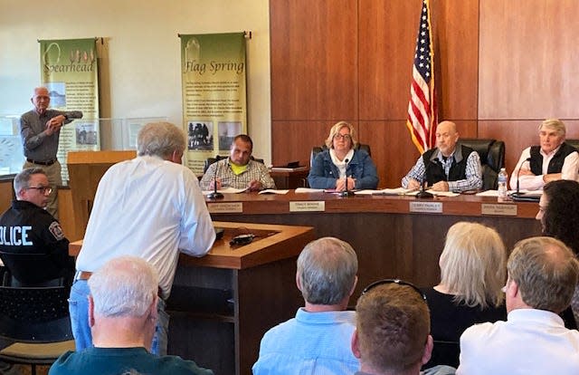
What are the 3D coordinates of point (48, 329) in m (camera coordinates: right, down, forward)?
(-1.06, 0.62, 3.32)

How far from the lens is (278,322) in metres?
3.62

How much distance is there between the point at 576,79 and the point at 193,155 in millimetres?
4468

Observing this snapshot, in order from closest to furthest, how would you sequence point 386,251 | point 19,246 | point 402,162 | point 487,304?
point 487,304 → point 19,246 → point 386,251 → point 402,162

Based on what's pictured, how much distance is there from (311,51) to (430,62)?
4.48 ft

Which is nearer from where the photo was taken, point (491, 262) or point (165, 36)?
point (491, 262)

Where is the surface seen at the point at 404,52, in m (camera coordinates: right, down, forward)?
(1.16, -1.35, 7.57)

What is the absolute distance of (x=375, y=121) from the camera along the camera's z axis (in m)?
7.80

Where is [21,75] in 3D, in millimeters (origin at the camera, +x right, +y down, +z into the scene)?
(-3537, -1473, 9961)

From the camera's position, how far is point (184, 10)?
9141 mm

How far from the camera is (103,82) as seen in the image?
31.7 ft

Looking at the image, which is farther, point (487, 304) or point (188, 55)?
point (188, 55)

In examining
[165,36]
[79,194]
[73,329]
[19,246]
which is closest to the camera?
[73,329]

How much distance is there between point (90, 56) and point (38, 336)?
22.2 feet

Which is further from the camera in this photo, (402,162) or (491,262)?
(402,162)

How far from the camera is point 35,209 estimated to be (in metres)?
3.95

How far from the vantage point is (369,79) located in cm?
777

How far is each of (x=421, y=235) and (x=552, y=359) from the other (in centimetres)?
313

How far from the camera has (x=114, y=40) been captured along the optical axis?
952 centimetres

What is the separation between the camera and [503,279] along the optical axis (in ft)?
8.78

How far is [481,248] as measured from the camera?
2.67 metres

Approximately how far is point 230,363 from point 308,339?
4.96 ft

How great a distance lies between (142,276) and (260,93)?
23.2 ft
